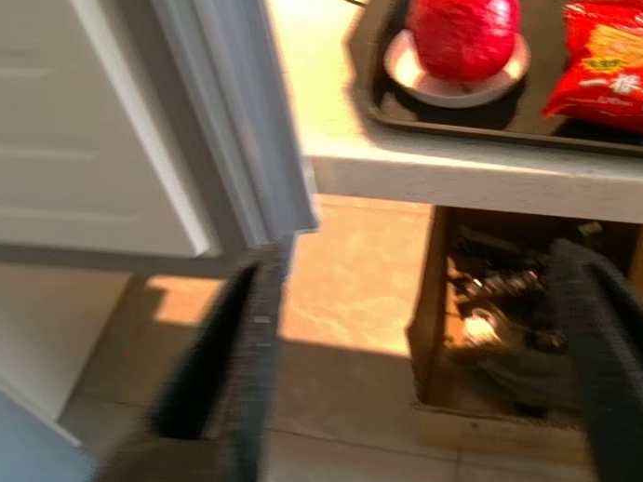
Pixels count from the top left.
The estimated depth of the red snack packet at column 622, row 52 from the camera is 39.3 cm.
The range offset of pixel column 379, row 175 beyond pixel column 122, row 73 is 12.7 cm.
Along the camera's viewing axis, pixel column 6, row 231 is 45.1 cm out.
